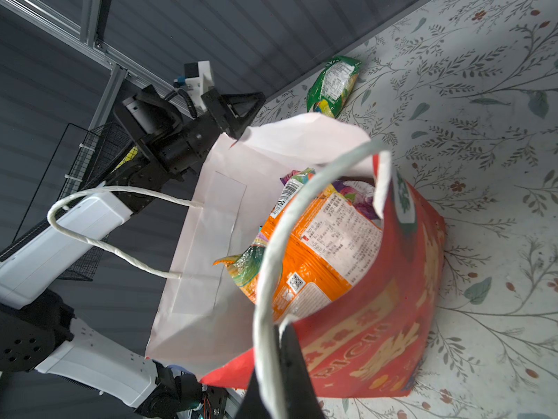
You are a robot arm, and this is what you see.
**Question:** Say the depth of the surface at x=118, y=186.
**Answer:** It's 32.6cm away.

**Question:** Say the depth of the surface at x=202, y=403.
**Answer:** It's 53.1cm away.

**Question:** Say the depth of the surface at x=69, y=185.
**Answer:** It's 63.2cm away.

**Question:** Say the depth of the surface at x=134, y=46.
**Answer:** It's 67.7cm away.

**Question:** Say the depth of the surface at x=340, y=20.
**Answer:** It's 49.7cm away.

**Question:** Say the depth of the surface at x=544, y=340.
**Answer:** It's 21.7cm away.

